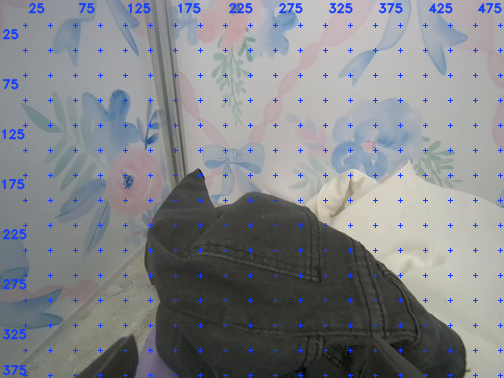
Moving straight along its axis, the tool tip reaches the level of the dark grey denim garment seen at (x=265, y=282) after 66 mm.
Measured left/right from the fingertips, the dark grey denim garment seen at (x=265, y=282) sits 12 mm to the right.
